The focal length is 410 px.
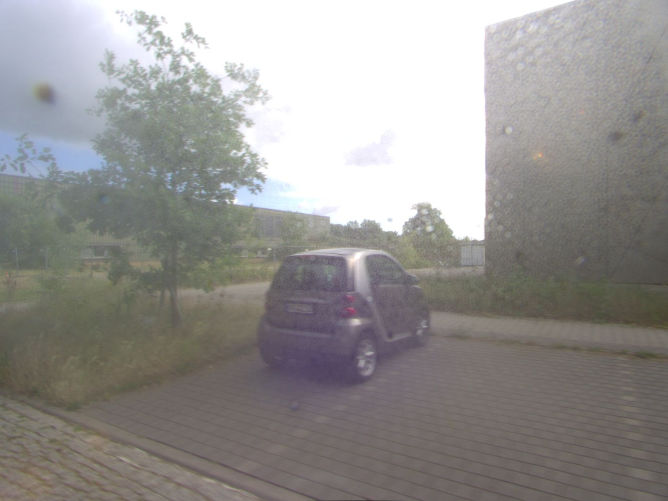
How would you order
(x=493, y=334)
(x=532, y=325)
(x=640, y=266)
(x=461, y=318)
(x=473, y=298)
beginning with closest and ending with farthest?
1. (x=493, y=334)
2. (x=532, y=325)
3. (x=461, y=318)
4. (x=473, y=298)
5. (x=640, y=266)

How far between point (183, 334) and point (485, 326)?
5.40 metres

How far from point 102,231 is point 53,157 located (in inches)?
56.3

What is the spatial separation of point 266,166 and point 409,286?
344 centimetres

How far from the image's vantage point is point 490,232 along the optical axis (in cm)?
1620

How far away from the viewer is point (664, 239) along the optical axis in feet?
42.8

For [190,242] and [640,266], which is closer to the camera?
[190,242]

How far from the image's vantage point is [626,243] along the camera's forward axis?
13.7m

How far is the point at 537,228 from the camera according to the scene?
15.2 meters

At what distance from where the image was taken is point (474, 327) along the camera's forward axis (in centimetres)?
755

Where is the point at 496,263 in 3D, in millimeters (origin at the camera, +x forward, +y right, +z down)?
(16039, 6500, 492)

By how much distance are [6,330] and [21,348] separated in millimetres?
994

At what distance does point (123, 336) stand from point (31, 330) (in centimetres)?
179

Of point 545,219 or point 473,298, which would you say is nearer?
point 473,298

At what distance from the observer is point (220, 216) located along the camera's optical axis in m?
7.16

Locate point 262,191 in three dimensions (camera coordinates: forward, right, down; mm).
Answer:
(8267, -1412, -1137)

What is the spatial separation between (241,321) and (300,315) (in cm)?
334

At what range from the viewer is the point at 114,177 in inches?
262

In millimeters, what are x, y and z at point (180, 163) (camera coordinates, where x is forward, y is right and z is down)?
(7026, -2555, -1404)

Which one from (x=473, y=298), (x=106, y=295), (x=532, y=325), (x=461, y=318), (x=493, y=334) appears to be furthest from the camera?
(x=106, y=295)

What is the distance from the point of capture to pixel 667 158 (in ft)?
42.7

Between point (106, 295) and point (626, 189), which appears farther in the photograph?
point (626, 189)

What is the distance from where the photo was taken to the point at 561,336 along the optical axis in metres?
6.70
